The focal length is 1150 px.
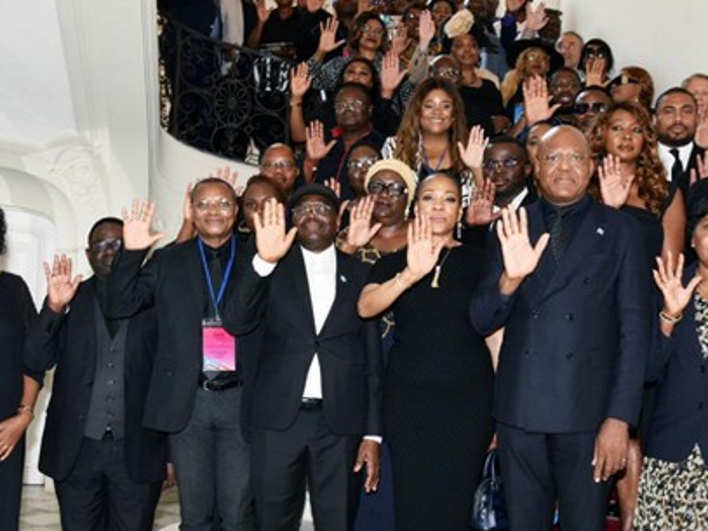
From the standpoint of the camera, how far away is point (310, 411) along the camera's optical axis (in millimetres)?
3910

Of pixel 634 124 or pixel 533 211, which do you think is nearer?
pixel 533 211

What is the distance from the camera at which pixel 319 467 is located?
394 centimetres

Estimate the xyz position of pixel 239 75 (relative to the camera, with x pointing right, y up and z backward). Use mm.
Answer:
(-842, 1386, -8396)

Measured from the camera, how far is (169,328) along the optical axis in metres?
4.03

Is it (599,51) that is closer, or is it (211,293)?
(211,293)

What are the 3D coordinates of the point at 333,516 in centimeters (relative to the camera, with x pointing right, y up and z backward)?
(-7, -87, -396)

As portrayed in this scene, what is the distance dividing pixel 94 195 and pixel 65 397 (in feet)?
11.8

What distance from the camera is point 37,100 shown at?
7.02 meters

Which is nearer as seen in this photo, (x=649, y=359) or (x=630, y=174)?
(x=649, y=359)

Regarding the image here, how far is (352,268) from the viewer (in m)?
3.98

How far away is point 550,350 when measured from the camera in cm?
363

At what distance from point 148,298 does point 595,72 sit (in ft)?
15.5

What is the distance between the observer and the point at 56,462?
400cm

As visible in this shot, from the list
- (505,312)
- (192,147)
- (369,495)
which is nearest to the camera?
(505,312)

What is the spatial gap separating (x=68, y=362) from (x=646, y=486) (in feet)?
6.71

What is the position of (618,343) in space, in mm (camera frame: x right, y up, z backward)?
(836, -248, -3659)

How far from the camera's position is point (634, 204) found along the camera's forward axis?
181 inches

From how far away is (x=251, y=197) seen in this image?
4.57 meters

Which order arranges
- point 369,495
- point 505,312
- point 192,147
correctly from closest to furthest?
point 505,312 → point 369,495 → point 192,147

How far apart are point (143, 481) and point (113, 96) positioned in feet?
11.5

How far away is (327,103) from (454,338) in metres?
3.16

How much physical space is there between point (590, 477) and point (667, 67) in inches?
217
